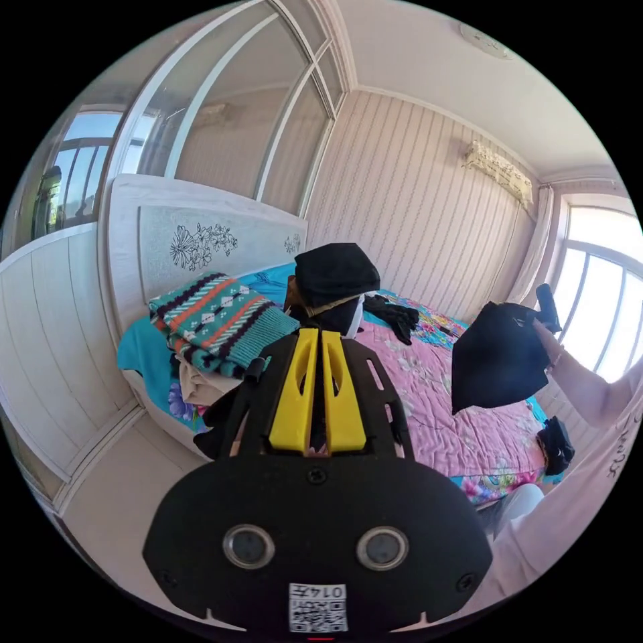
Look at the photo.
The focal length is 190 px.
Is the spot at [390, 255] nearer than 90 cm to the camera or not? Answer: no
